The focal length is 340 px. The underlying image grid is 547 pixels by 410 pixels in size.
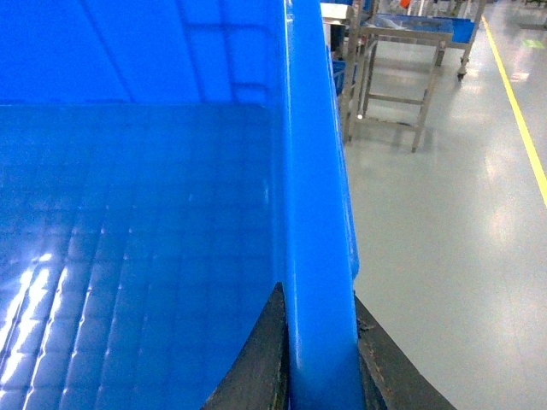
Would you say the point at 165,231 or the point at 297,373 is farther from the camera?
the point at 165,231

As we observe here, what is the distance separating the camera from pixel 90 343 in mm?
227

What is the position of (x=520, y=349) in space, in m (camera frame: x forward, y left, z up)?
(1.317, -0.922, -0.528)

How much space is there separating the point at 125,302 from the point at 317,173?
0.200 meters

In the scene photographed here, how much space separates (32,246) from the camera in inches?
10.14

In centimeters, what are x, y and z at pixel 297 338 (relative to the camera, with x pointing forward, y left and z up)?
(7.5, -0.4, -2.8)

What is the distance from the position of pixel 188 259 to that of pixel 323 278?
0.616 feet

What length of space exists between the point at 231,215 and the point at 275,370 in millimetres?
205

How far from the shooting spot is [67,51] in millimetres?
262

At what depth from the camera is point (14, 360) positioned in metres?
0.222

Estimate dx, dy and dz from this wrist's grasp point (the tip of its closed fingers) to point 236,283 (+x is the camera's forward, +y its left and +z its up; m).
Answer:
(0.143, 0.040, -0.027)

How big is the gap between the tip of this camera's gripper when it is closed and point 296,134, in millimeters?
46

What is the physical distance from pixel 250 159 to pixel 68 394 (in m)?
0.203

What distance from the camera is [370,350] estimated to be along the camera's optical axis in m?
0.074

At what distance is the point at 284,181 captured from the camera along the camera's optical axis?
0.322 ft

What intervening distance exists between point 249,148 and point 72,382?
20.7 centimetres

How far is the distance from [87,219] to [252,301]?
14.5 centimetres

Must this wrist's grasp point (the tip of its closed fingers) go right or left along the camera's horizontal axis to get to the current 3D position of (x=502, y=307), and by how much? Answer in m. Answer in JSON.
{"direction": "right", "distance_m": 0.926}

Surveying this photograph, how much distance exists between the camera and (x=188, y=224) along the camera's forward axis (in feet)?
0.868

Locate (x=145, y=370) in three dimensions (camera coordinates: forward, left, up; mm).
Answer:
(217, 85, -100)

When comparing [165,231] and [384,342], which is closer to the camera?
[384,342]

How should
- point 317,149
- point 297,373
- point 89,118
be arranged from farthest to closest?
point 89,118, point 317,149, point 297,373

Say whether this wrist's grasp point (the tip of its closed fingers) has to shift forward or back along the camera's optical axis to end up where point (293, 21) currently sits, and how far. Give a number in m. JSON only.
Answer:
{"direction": "forward", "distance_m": 0.032}

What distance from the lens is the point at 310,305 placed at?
0.079 m

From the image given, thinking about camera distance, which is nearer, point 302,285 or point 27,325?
point 302,285

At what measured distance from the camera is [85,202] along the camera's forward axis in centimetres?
27.3

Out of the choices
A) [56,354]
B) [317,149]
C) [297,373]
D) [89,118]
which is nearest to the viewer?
[297,373]
